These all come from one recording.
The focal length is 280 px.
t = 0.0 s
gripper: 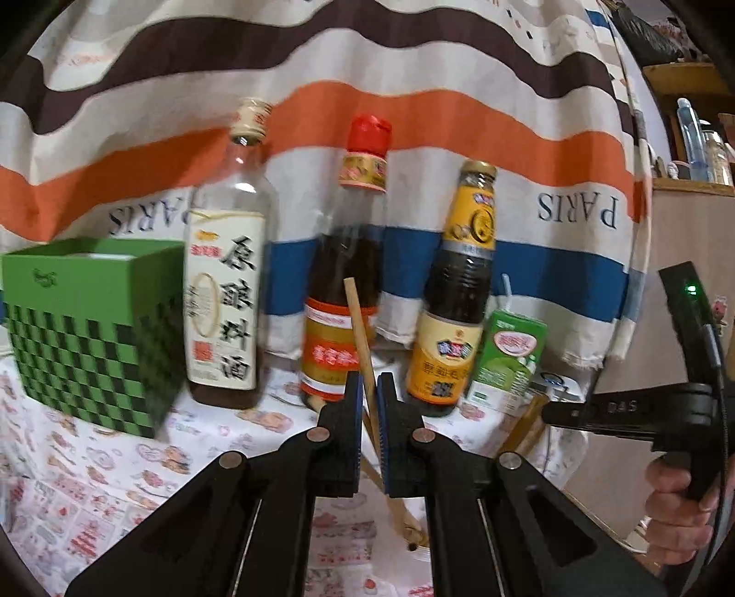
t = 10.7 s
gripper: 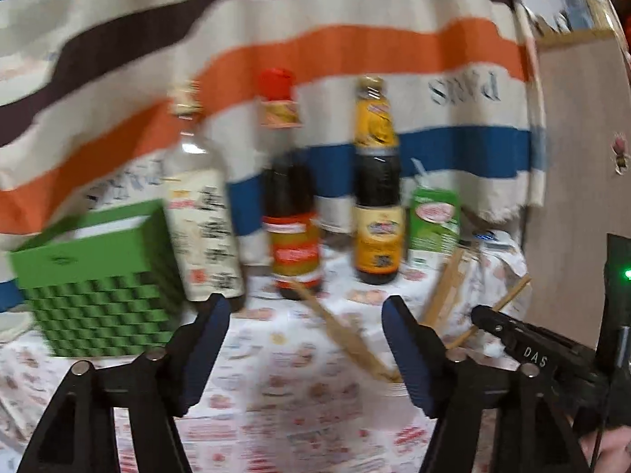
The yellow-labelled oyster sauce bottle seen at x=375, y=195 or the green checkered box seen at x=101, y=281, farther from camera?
The yellow-labelled oyster sauce bottle
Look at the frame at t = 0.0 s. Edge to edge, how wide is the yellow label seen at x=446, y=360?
About 5.8 centimeters
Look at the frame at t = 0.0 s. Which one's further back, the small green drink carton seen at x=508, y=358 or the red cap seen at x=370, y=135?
The small green drink carton
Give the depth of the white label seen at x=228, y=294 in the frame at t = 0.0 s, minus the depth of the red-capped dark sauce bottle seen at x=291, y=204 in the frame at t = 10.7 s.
-10.4 centimeters
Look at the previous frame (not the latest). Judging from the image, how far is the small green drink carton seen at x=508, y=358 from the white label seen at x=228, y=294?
About 27.6 centimeters
